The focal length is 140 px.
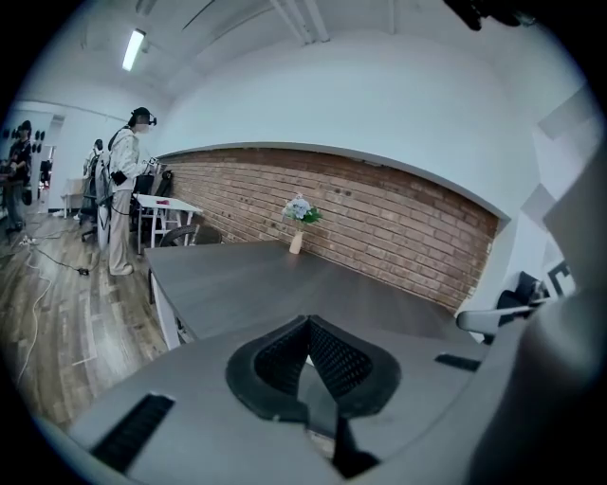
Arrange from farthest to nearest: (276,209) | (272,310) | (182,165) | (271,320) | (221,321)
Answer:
(182,165) → (276,209) → (272,310) → (271,320) → (221,321)

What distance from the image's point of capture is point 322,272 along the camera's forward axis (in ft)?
2.173

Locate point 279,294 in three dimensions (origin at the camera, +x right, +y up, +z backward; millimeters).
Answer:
(-76, -144, -383)

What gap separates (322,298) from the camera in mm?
429

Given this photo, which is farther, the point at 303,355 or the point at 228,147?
the point at 228,147

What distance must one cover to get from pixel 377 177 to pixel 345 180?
7.64 inches

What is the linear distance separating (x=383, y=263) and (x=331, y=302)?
546mm

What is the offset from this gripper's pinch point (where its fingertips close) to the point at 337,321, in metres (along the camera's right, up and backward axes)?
(0.070, -0.149, -0.226)

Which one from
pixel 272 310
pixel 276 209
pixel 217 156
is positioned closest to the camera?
pixel 272 310

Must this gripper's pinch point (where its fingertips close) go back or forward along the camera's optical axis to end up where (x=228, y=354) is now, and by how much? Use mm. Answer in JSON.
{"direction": "forward", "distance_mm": 58}

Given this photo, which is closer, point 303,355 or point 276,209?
point 303,355

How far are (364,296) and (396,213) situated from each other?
1.786ft

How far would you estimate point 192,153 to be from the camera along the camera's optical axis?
1461mm

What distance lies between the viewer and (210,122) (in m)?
1.127

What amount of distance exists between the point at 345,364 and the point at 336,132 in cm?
98.2

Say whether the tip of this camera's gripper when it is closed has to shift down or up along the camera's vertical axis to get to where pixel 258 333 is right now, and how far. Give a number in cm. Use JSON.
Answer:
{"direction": "down", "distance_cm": 11.5}

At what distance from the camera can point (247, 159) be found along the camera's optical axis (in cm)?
111.0

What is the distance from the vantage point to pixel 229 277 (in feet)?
1.238

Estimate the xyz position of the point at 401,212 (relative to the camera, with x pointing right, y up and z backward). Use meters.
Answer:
(0.559, 0.178, -0.745)

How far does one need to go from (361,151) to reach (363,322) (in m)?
0.806

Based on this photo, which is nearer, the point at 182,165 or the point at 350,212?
the point at 350,212

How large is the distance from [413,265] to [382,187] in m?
0.508

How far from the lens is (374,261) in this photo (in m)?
0.820

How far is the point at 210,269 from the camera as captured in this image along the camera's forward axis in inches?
14.71

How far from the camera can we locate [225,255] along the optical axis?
0.498 metres

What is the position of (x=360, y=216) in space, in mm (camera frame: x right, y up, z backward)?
(329, 160, -831)

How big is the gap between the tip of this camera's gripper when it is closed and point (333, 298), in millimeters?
371
